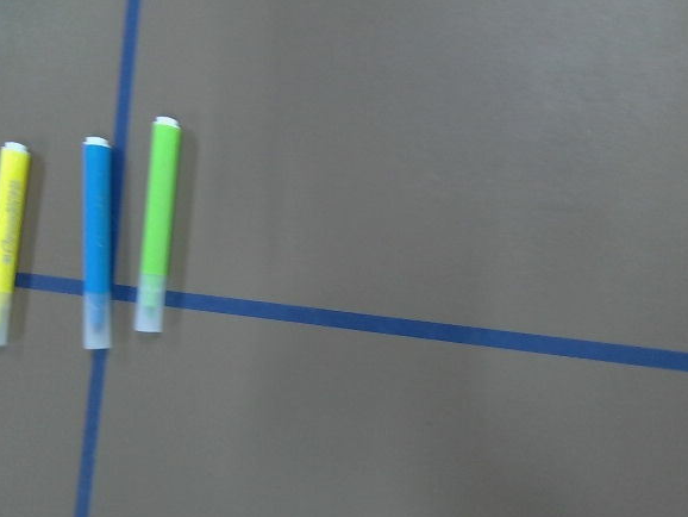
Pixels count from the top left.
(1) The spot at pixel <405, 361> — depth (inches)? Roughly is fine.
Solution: 13in.
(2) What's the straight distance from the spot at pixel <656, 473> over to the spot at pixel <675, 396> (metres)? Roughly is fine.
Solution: I get 0.04m.
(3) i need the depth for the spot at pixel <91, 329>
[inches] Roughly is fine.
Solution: The spot at pixel <91, 329> sits about 14in away.
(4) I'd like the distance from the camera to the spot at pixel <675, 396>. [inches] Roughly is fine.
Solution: I'd say 11in.
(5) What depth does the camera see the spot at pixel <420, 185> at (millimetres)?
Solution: The camera is 323mm from the spot at pixel <420, 185>.
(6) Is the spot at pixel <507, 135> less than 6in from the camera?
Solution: No.
